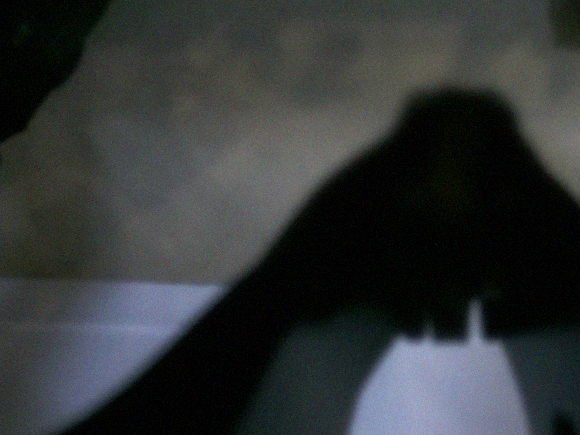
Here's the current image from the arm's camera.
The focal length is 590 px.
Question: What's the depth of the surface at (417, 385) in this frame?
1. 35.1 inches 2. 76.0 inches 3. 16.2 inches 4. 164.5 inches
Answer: 1.

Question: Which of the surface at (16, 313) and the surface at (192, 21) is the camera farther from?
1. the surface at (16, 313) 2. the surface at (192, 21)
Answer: 1.

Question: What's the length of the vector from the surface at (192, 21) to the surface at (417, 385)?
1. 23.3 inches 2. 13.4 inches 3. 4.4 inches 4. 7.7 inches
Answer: 1.

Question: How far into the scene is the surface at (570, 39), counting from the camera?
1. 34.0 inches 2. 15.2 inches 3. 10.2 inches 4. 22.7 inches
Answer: 4.

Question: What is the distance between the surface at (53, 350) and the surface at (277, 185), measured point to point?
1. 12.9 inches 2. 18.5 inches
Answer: 2.

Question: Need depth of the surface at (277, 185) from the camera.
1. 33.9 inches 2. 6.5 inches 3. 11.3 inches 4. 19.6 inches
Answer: 1.

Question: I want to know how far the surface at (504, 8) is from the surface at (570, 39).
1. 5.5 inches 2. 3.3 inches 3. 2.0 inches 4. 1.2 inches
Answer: 2.

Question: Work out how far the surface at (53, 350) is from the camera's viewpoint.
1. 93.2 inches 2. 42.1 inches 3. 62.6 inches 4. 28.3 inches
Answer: 2.

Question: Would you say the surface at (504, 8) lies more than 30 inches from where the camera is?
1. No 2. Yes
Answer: 1.

